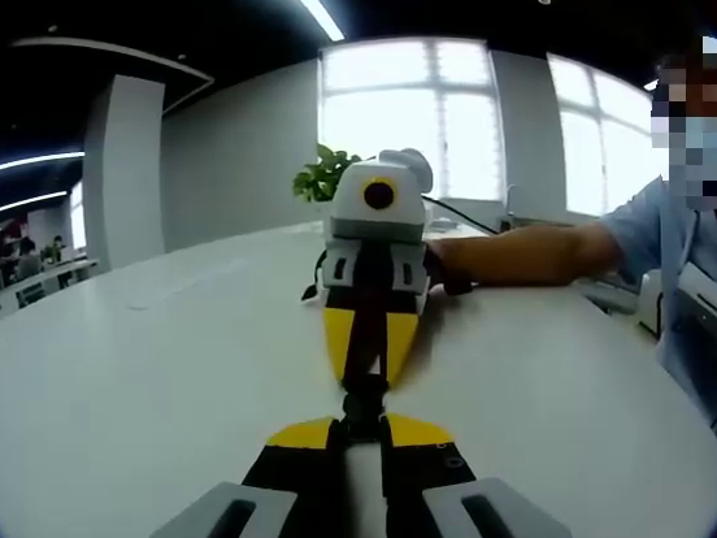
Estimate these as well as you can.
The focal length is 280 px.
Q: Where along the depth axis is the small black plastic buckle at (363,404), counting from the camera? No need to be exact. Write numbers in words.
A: Twelve centimetres.
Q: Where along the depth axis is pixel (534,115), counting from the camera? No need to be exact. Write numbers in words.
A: One hundred seventy-three centimetres.
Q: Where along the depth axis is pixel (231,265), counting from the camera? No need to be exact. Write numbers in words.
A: Fifty-four centimetres.
